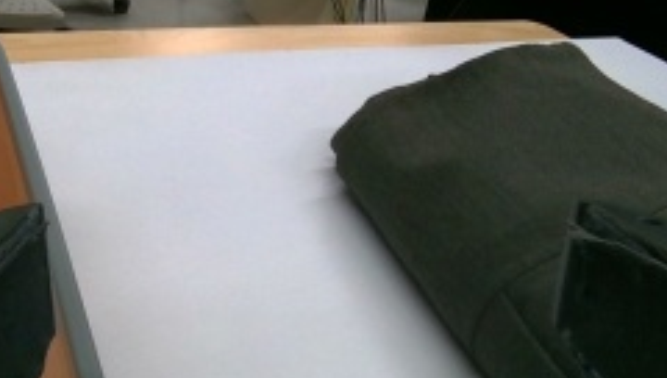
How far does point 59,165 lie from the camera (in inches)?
11.62

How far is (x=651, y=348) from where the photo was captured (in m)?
0.081

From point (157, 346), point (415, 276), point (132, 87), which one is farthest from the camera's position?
point (132, 87)

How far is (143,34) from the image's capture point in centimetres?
49.1

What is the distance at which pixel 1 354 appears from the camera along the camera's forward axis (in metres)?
0.071

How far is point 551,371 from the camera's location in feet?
0.708

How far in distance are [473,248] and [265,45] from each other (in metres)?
0.329

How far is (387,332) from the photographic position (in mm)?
260

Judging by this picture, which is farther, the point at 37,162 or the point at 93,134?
the point at 93,134

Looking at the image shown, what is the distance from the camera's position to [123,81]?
0.381 meters

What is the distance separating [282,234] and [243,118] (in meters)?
0.112

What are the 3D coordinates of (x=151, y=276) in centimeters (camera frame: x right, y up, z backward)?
(-7.9, -3.8, -25.1)

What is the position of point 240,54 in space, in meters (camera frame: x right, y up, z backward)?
(-0.072, 0.103, -0.457)

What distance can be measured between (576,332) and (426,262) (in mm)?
177

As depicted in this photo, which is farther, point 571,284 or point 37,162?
point 37,162

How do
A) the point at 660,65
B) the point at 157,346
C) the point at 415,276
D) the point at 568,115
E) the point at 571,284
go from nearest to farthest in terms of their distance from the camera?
the point at 571,284 < the point at 157,346 < the point at 415,276 < the point at 568,115 < the point at 660,65

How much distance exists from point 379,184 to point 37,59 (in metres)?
0.283

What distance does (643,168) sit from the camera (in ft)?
0.938

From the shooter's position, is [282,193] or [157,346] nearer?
[157,346]

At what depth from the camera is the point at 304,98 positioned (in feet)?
1.373

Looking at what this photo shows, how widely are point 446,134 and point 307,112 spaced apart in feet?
0.419

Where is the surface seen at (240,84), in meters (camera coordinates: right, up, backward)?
(-0.066, 0.072, -0.414)

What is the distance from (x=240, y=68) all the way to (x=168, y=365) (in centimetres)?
26.7
